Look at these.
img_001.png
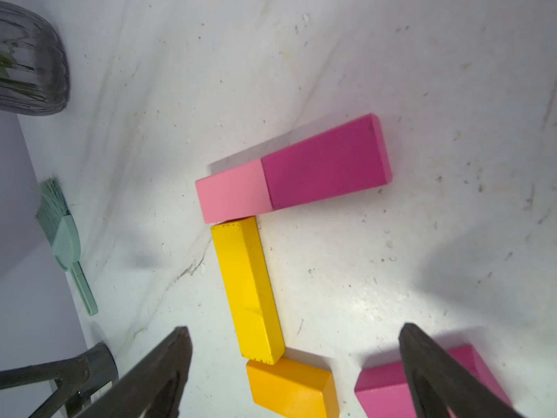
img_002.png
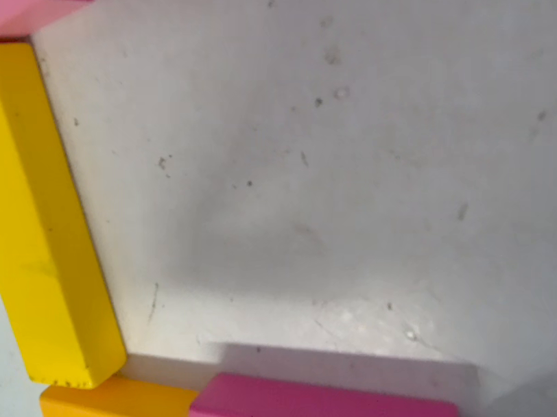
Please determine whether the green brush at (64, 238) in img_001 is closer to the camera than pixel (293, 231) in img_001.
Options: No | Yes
No
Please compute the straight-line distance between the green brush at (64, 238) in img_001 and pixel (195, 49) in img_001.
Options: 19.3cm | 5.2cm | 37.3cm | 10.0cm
37.3cm
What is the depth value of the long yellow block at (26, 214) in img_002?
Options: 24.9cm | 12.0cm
12.0cm
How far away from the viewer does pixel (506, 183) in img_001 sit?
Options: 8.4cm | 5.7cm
8.4cm
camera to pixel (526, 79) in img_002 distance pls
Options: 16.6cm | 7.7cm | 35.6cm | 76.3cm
7.7cm
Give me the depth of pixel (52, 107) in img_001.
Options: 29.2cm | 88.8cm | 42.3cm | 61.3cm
29.2cm
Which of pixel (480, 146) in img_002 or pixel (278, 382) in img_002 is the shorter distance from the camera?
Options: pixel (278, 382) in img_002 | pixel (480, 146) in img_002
pixel (480, 146) in img_002
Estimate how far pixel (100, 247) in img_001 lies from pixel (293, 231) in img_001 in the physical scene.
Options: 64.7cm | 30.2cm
30.2cm
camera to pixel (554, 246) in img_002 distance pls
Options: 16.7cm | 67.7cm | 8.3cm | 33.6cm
8.3cm
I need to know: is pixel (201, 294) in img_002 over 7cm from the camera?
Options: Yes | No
Yes
